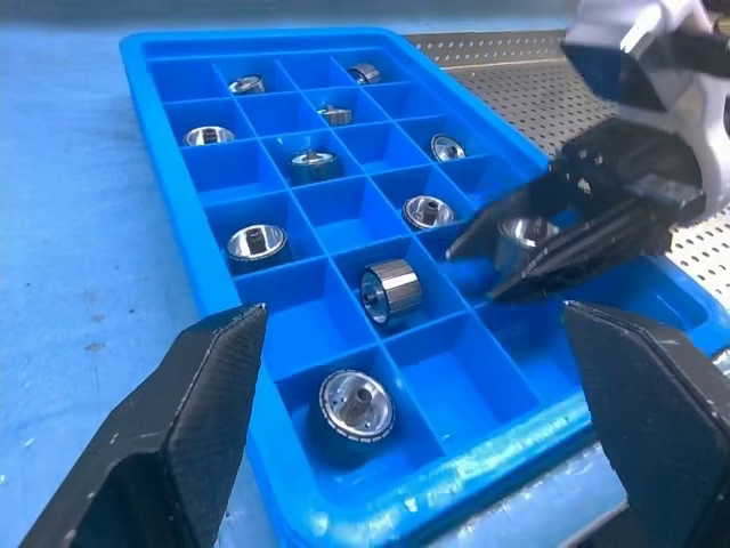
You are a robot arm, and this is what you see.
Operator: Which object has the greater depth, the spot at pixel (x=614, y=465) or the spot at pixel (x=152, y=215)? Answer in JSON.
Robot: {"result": "spot at pixel (x=152, y=215)"}
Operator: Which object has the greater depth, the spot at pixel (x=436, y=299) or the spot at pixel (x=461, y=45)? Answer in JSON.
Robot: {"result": "spot at pixel (x=461, y=45)"}
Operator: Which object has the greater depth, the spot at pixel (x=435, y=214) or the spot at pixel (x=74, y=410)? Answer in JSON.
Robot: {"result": "spot at pixel (x=435, y=214)"}
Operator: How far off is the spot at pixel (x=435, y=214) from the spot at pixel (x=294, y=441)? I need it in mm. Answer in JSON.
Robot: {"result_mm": 178}
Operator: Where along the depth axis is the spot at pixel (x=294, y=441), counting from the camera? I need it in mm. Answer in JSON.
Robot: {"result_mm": 148}
